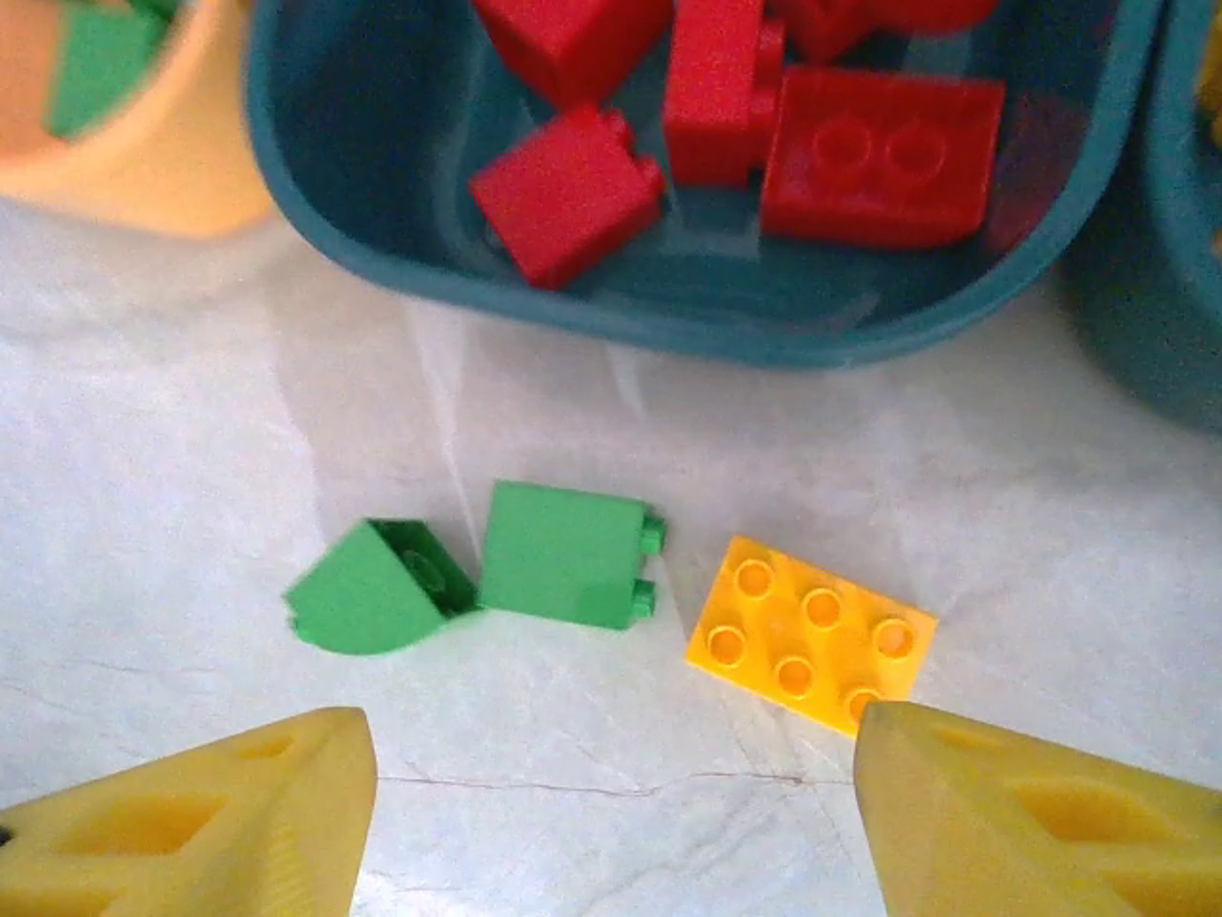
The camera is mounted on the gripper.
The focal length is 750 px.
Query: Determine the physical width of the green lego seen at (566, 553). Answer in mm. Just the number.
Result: 39
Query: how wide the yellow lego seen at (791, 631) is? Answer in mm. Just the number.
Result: 30
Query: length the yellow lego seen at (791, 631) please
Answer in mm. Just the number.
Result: 47
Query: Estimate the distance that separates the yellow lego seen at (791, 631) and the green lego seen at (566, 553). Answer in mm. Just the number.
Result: 55
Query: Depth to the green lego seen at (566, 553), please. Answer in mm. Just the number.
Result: 181
